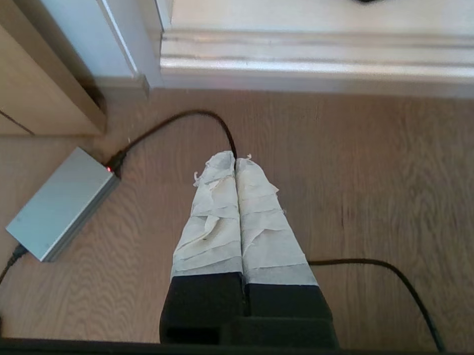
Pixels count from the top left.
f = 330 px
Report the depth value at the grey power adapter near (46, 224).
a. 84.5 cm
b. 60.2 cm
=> b
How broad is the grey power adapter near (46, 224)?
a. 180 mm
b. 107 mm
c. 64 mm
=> b
